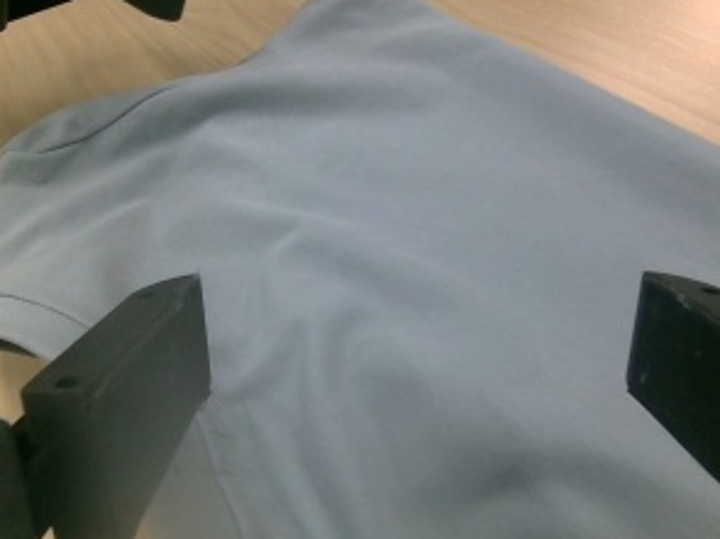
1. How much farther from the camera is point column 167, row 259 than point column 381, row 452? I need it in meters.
approx. 0.060m
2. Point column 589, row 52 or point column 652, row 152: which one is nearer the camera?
point column 652, row 152
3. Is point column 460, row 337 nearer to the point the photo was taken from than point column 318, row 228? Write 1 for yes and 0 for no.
1
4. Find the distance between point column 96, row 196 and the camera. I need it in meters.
approx. 0.232m
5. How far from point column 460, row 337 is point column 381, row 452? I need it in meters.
approx. 0.046m
